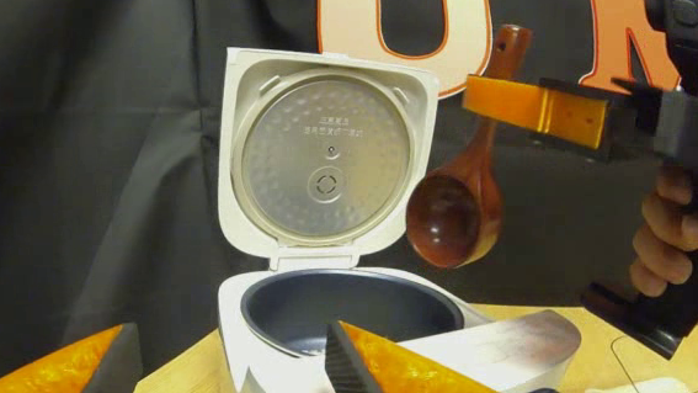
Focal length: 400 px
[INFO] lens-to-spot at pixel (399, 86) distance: 408 millimetres
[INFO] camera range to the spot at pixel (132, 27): 572 millimetres
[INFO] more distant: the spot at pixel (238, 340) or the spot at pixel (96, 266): the spot at pixel (96, 266)
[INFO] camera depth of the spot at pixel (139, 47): 588 millimetres
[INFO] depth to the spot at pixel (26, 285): 425 millimetres
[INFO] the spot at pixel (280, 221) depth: 409 millimetres
